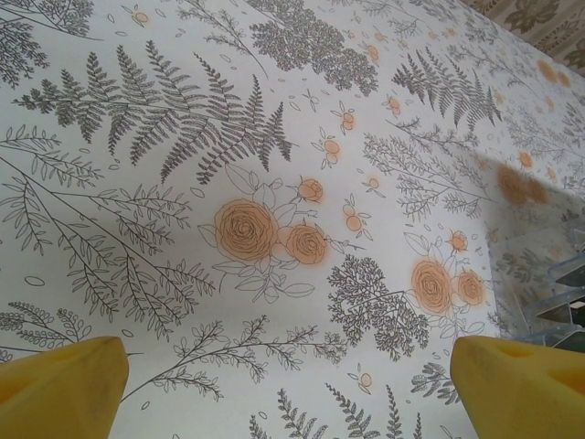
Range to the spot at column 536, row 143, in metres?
Approximately 0.414 metres
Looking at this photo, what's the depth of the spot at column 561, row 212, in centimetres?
Approximately 38.6 centimetres
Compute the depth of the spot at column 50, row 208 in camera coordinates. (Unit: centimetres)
Approximately 17.4 centimetres
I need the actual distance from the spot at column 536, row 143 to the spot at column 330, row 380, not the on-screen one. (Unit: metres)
Approximately 0.382 metres
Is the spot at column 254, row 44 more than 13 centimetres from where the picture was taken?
Yes
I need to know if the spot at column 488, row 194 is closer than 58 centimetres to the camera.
Yes
